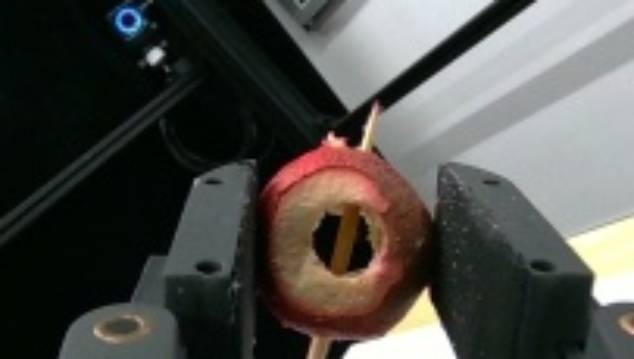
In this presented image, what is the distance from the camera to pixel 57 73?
1.585 m

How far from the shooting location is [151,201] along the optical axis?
1.635 m

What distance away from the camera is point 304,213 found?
10.5 centimetres

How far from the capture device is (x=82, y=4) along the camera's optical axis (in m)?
1.676

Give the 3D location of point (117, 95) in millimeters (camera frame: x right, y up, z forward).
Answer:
(-493, 207, 1656)

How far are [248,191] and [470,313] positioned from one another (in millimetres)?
36

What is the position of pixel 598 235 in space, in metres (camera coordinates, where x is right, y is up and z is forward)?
(0.224, -0.045, 0.547)

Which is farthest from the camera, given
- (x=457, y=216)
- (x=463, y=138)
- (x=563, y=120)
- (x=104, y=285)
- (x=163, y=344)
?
(x=463, y=138)

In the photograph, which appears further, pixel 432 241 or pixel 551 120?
pixel 551 120

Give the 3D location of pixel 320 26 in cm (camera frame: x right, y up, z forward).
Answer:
(0.7, 43.7, 194.7)

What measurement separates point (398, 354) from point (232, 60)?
124.1 centimetres

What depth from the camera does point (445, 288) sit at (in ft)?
0.342

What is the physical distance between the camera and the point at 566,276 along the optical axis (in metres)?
0.074

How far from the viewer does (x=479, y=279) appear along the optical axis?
0.291 ft

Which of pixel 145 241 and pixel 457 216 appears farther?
pixel 145 241

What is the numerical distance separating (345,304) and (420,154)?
194.8cm

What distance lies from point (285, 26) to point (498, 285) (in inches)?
78.04

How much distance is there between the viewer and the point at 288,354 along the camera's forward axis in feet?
5.551

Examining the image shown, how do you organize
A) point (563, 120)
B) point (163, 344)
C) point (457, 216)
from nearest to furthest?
1. point (163, 344)
2. point (457, 216)
3. point (563, 120)

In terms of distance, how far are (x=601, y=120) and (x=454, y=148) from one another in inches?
16.51

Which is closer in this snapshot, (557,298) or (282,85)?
(557,298)

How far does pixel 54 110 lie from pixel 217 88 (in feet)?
1.417

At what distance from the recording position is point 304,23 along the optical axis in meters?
1.966
